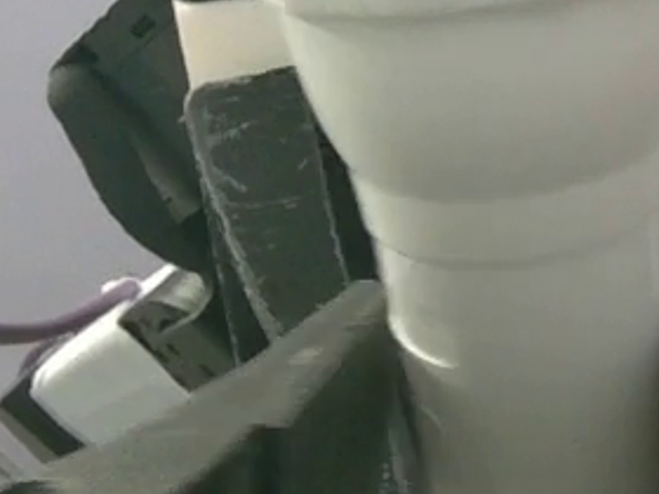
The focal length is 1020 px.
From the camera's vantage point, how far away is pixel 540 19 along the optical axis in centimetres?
9.1

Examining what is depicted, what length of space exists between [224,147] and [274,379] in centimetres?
8.7

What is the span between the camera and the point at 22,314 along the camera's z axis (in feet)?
2.722

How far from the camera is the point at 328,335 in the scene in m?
0.124

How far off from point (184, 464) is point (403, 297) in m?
0.038

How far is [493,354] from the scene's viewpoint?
0.373 ft

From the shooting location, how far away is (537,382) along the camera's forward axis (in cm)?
11.3

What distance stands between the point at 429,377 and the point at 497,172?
0.031m

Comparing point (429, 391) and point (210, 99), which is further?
point (210, 99)

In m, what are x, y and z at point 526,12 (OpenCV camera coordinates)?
(0.018, -0.021, 0.091)

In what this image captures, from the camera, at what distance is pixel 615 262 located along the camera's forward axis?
0.108 m

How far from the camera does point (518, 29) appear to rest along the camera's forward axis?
9.2 centimetres

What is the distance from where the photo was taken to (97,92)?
11.00 inches

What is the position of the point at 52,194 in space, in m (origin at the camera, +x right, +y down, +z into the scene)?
(-0.195, -0.040, 0.808)

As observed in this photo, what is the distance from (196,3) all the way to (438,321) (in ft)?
0.402

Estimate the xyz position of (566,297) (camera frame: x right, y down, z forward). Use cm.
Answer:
(2.5, 0.6, 10.8)

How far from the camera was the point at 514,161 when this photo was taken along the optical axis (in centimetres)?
10.0

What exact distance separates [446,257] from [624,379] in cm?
2.6

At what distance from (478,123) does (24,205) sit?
0.749 metres
